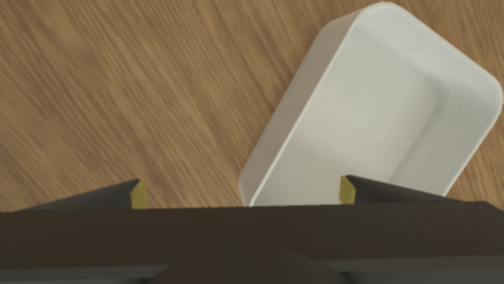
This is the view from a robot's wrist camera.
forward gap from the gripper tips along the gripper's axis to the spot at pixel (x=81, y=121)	17.2 cm
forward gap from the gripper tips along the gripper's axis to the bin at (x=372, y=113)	21.0 cm
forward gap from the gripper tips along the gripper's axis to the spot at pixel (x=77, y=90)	17.4 cm
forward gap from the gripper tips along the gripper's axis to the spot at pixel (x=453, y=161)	14.6 cm
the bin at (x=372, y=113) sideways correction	right 16.7 cm
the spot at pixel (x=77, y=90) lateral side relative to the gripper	left
